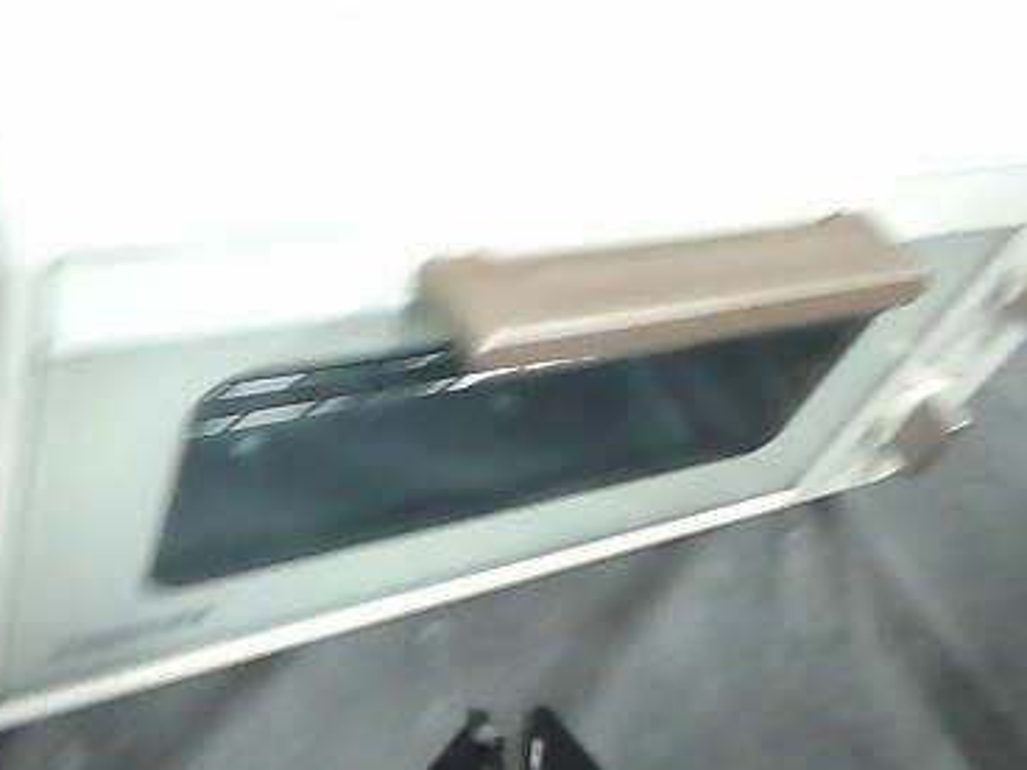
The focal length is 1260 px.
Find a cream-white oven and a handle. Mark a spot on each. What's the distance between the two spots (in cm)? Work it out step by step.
Cream-white oven: pixel (366, 205), depth ≈ 24.1 cm
Handle: pixel (690, 291), depth ≈ 27.8 cm
Offset across the image ≈ 6.8 cm
Depth offset = 27.8 - 24.1 = 3.7 cm
Straight-line distance = √(offset across the image² + depth offset²) = √(6.8² + 3.7²) = 7.7 cm
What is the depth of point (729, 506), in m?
0.477
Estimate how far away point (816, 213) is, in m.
0.315
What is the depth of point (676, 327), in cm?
27.5
